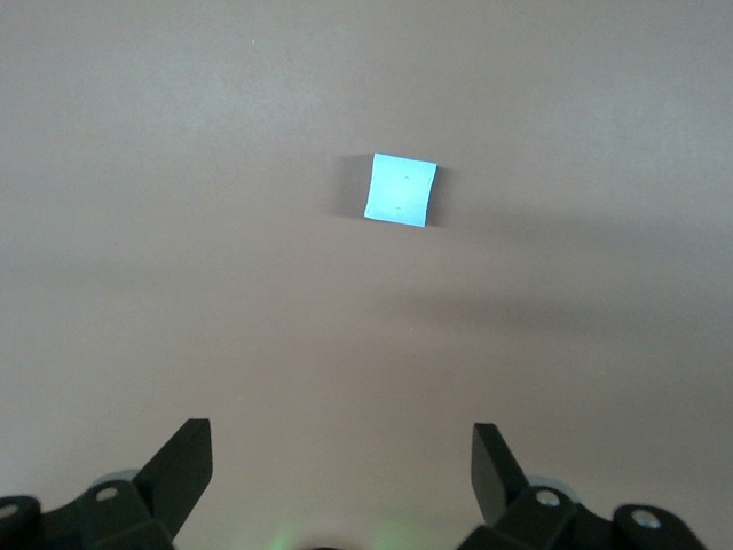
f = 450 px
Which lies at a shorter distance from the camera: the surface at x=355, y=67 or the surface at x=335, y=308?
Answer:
The surface at x=355, y=67.
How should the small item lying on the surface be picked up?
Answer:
Line the fingers up with two opposite edges and close them gently.
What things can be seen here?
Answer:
A light blue square piece, a plain greyish surface, two black gripper fingers
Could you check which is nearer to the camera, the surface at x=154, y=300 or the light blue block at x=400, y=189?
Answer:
The light blue block at x=400, y=189.
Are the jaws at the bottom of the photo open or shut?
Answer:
The jaws are open, with a wide gap between them.
